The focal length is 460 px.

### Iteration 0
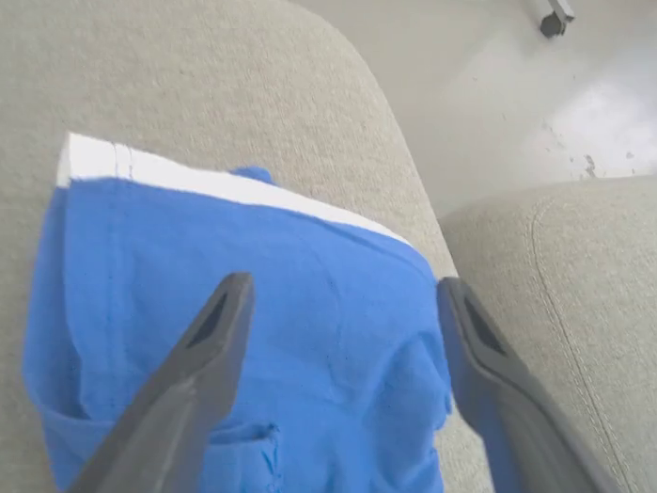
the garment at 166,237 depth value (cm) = 15.4
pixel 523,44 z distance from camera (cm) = 107.9
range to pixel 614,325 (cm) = 33.1
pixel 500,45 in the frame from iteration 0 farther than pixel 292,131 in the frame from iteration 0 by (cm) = 77.5

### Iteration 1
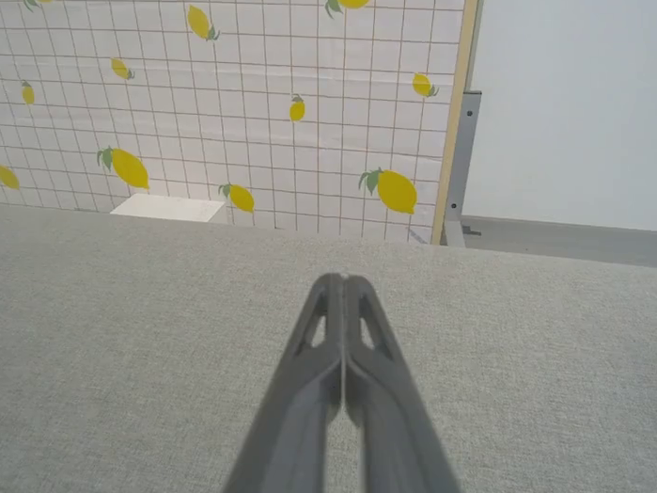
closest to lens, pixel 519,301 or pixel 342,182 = pixel 519,301
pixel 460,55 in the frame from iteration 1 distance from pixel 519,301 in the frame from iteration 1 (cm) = 56.6
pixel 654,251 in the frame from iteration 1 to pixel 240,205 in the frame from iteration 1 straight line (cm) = 95.6
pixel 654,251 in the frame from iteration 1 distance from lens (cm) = 107.0
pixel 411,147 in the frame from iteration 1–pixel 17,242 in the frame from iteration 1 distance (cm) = 66.2
